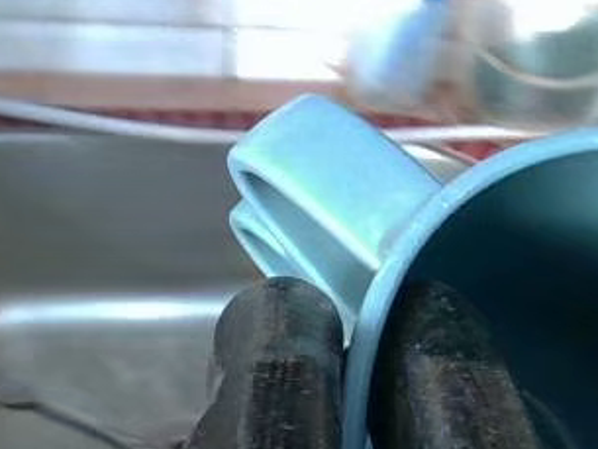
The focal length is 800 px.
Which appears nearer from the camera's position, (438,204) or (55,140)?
(438,204)

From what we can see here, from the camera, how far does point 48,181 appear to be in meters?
0.510

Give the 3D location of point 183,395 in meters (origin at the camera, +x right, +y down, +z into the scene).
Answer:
(-0.077, 0.113, 0.518)

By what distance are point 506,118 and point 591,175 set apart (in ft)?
1.489

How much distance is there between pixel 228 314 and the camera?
8.0cm

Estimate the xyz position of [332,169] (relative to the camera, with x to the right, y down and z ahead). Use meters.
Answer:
(0.004, -0.006, 0.092)

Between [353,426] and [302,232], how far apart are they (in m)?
0.033

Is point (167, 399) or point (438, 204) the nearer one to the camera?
point (438, 204)

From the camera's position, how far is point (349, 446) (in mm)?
67

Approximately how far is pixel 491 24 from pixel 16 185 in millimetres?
318

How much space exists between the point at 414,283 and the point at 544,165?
0.018 meters

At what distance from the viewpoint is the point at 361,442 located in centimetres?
6.7

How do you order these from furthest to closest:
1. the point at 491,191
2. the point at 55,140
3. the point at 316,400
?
the point at 55,140 → the point at 491,191 → the point at 316,400

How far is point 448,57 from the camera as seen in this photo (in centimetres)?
53.8

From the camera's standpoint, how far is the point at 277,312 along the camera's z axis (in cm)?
7.4

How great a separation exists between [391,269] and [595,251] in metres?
0.034

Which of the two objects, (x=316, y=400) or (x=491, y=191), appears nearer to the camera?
(x=316, y=400)

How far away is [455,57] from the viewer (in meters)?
0.530

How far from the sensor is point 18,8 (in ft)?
1.761

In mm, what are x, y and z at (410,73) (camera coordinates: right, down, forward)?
(75, -102, 539)

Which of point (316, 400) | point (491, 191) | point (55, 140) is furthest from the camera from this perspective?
point (55, 140)

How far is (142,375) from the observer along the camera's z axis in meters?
0.529
